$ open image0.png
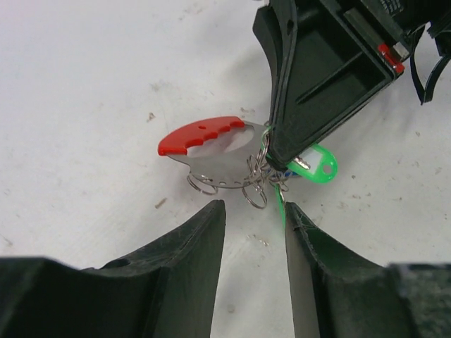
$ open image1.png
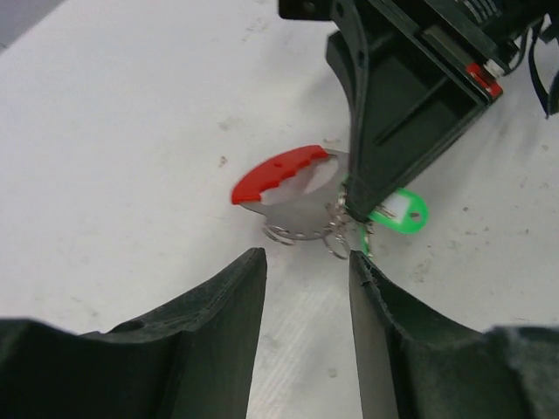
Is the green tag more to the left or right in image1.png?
Right

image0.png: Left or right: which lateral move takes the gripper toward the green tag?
Right

